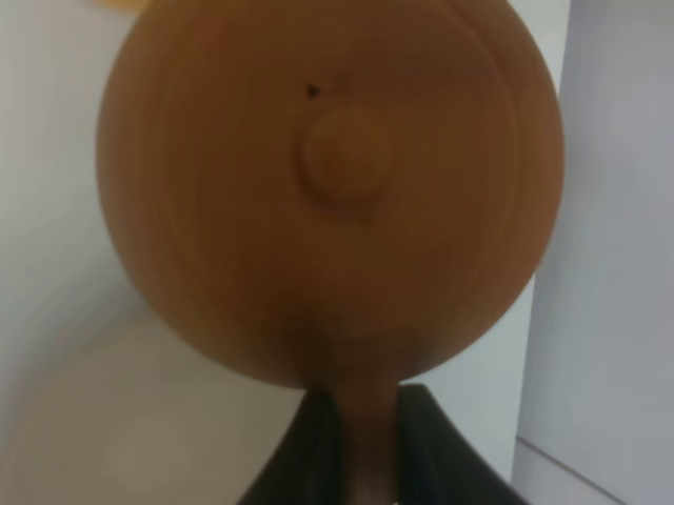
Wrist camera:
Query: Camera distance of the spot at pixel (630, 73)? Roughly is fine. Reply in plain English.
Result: 33cm, roughly.
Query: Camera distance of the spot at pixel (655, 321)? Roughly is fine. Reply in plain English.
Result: 33cm, roughly.
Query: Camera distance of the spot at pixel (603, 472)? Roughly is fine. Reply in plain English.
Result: 38cm, roughly.
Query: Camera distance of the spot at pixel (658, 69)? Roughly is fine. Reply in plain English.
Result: 31cm, roughly.
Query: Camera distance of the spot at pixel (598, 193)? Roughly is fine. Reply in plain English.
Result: 35cm, roughly.
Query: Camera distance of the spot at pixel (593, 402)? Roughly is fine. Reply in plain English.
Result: 38cm, roughly.
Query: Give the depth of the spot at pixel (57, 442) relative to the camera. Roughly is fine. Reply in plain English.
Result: Approximately 22cm.
